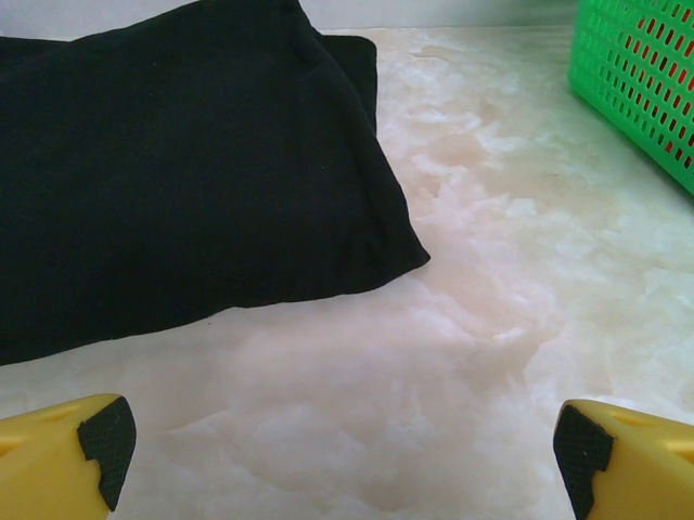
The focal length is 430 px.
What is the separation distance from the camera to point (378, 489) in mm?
144

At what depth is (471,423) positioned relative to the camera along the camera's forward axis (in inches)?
6.23

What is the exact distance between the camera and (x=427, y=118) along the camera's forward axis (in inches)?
11.65

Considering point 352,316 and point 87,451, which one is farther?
point 352,316

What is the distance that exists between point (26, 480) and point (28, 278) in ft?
0.37

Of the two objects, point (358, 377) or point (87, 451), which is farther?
point (358, 377)

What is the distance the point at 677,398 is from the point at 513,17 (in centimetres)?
36.8

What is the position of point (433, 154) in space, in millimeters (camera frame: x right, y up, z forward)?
(59, 69, 269)

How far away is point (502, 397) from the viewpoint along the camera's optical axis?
0.540 ft

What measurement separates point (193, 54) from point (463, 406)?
225 mm

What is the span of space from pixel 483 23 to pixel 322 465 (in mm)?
414

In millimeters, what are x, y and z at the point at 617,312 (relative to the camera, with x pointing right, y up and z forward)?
(125, -22, 190)

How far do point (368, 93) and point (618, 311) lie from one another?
0.665ft

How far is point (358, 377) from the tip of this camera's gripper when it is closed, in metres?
0.08

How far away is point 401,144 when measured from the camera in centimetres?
27.6

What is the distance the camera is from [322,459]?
15.0cm

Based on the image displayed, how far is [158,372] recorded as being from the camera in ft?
0.57

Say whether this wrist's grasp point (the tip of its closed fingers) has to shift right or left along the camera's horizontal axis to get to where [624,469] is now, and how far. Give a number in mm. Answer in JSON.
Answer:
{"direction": "right", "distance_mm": 48}

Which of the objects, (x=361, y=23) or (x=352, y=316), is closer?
(x=352, y=316)

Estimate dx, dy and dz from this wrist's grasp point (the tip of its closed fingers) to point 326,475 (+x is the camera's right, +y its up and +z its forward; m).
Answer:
(-0.005, -0.039, 0.053)

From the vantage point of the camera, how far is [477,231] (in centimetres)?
22.4

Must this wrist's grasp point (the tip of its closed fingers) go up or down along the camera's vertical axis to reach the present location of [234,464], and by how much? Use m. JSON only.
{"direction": "down", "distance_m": 0.036}

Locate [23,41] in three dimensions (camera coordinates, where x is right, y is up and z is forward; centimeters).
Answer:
(-17.9, 12.6, 23.9)

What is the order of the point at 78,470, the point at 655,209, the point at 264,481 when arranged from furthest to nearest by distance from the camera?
the point at 655,209
the point at 264,481
the point at 78,470

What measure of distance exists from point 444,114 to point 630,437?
26.6cm

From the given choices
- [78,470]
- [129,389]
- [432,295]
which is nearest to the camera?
[78,470]

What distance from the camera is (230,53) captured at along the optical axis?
9.26 inches
